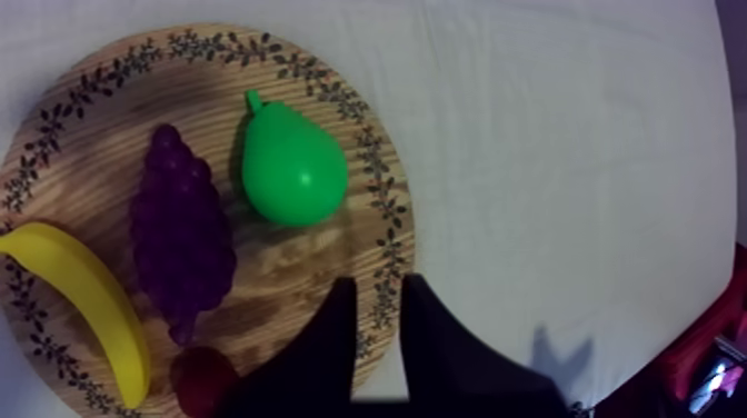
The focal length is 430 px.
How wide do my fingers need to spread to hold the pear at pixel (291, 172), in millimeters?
About 69 millimeters, judging by the image.
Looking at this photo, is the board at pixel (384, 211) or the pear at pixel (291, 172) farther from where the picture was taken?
It's the board.
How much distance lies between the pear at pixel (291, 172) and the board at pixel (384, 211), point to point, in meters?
Roughly 0.105 meters in a straight line.
